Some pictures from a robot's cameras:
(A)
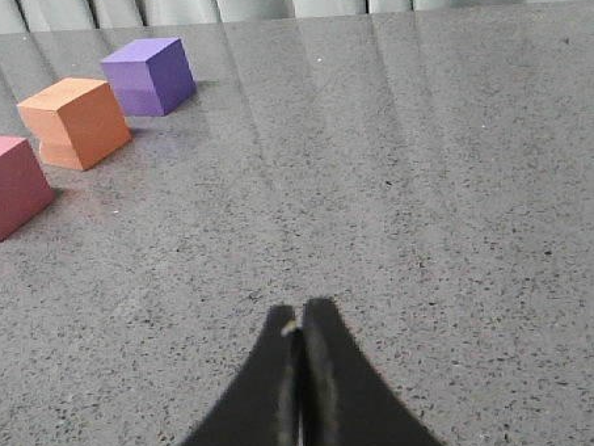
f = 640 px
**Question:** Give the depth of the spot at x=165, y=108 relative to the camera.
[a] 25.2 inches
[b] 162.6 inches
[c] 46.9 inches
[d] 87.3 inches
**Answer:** [a] 25.2 inches

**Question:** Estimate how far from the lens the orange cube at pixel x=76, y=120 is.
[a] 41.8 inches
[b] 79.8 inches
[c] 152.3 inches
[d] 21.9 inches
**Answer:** [d] 21.9 inches

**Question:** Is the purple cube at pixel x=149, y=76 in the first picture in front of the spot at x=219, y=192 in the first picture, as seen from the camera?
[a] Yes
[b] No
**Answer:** [b] No

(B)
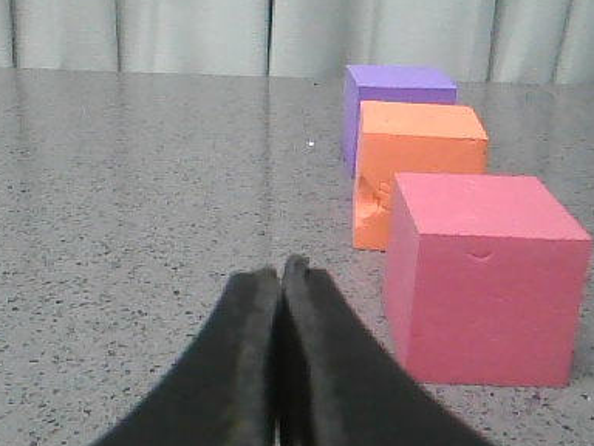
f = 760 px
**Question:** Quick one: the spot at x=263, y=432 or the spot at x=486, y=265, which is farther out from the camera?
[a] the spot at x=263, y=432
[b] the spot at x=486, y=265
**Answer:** [b] the spot at x=486, y=265

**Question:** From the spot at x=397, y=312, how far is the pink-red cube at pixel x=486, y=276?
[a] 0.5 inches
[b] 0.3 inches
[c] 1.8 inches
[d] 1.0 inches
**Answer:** [c] 1.8 inches

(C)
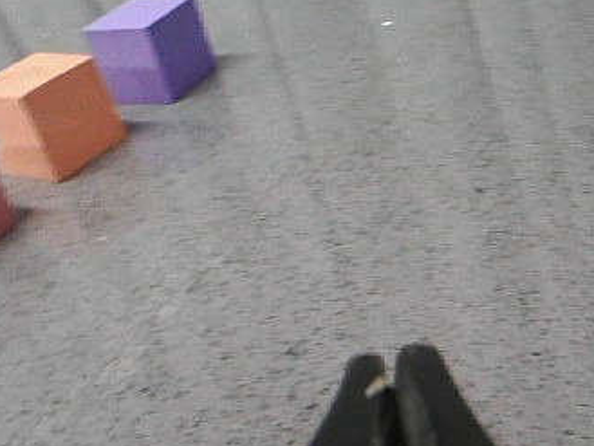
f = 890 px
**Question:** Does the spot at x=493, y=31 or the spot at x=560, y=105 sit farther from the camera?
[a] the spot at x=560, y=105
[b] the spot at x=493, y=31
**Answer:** [b] the spot at x=493, y=31

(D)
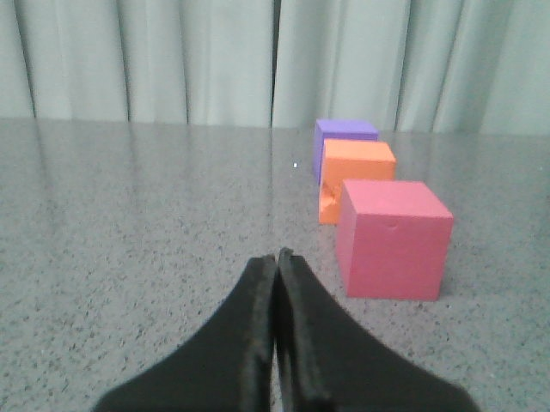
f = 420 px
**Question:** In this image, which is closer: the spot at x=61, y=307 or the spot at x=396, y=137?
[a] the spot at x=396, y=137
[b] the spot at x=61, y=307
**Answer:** [b] the spot at x=61, y=307

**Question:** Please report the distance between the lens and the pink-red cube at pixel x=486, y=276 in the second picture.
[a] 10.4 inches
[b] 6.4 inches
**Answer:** [a] 10.4 inches

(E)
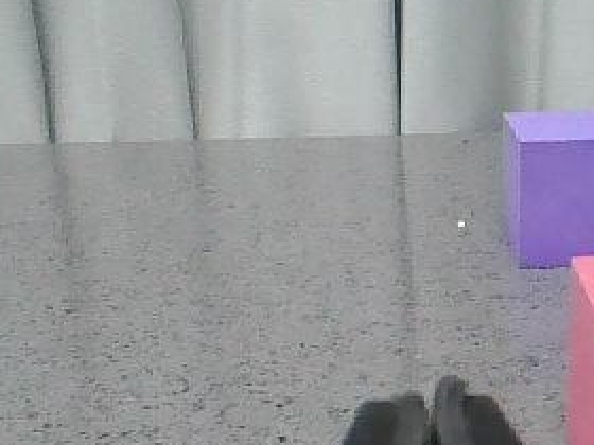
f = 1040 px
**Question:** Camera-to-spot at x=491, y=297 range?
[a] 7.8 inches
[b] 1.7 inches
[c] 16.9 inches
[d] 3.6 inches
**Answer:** [c] 16.9 inches

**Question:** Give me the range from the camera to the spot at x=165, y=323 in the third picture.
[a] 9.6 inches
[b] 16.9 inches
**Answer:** [b] 16.9 inches

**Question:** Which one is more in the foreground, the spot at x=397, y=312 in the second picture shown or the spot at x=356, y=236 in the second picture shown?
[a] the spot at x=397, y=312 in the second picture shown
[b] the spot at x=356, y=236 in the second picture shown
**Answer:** [a] the spot at x=397, y=312 in the second picture shown

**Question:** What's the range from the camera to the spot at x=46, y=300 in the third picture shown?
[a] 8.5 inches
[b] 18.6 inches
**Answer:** [b] 18.6 inches

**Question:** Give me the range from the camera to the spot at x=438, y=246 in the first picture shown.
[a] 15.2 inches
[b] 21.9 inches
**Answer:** [a] 15.2 inches

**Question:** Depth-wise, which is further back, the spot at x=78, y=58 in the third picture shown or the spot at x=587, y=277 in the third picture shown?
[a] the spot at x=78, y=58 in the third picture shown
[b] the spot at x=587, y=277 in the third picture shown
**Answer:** [a] the spot at x=78, y=58 in the third picture shown

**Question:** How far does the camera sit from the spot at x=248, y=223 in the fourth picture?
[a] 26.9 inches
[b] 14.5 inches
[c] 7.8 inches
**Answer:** [b] 14.5 inches

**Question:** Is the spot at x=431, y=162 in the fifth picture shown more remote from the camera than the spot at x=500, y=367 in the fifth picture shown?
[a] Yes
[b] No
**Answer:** [a] Yes

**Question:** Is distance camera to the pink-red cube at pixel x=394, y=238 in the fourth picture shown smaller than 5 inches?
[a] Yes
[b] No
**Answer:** [b] No

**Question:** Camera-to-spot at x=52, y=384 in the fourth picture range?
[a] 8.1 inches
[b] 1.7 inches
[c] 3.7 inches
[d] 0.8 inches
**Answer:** [a] 8.1 inches

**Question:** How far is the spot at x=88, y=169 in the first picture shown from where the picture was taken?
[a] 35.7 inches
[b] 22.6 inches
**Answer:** [b] 22.6 inches

